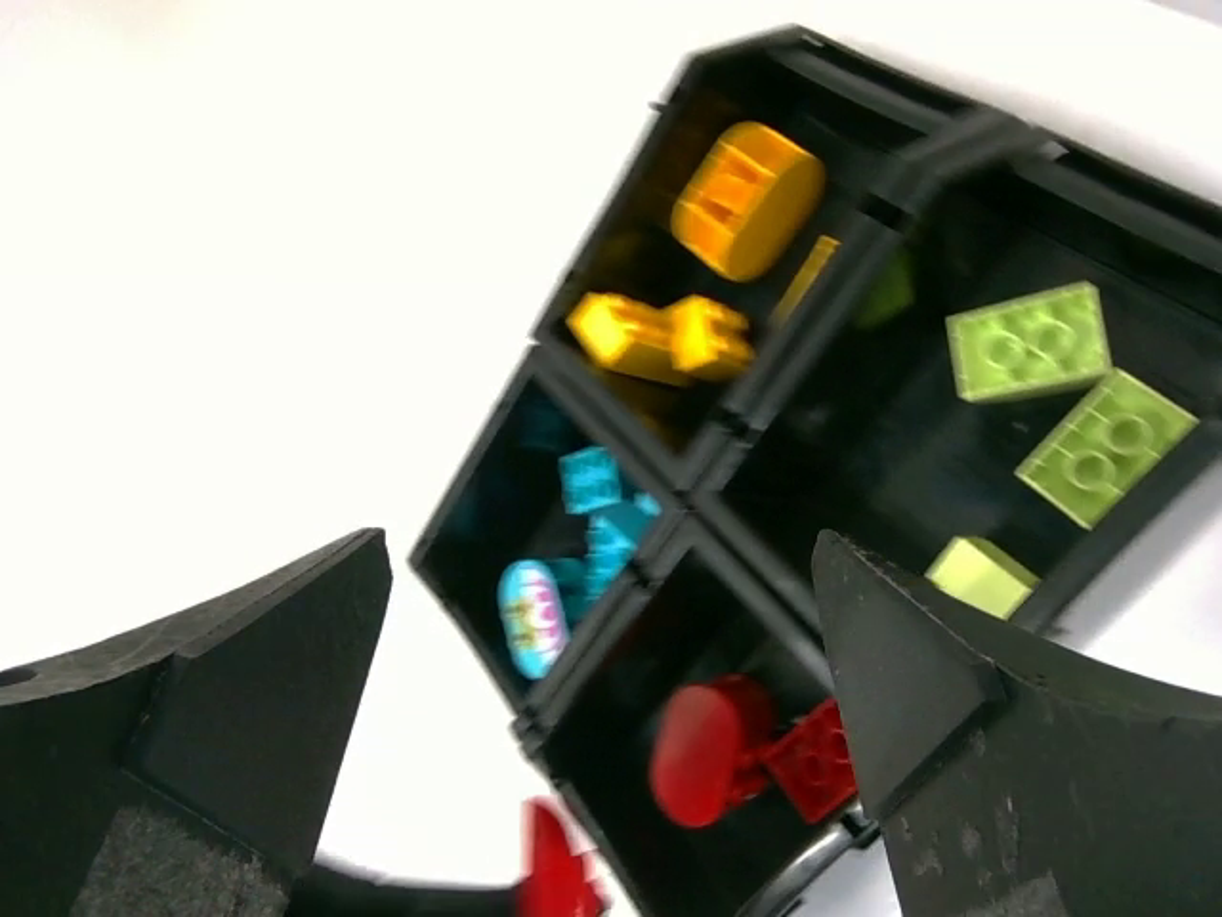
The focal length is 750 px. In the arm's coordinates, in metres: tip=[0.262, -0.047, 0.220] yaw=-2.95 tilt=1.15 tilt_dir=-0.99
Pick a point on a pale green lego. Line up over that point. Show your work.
Pale green lego: pixel (1121, 428)
Spot straight below the gripper: (938, 551)
Offset right in the picture: about 0.068 m
Offset up in the picture: about 0.041 m
Picture right, in the arm's axes = (cos(yaw), sin(yaw)) = (cos(-2.95), sin(-2.95)) = (-0.982, -0.190)
Picture up, in the arm's axes = (-sin(yaw), cos(yaw)) = (0.190, -0.982)
Move = offset right * picture right + offset up * picture up = 0.068 * (-0.982, -0.190) + 0.041 * (0.190, -0.982) = (-0.059, -0.053) m
Target = tip + move = (0.262, -0.047) + (-0.059, -0.053) = (0.203, -0.100) m
Distance to move = sqrt((-0.059)^2 + (-0.053)^2) = 0.079 m
Lined up before the move (within 0.02 m)? 0.079 >= 0.02, so no
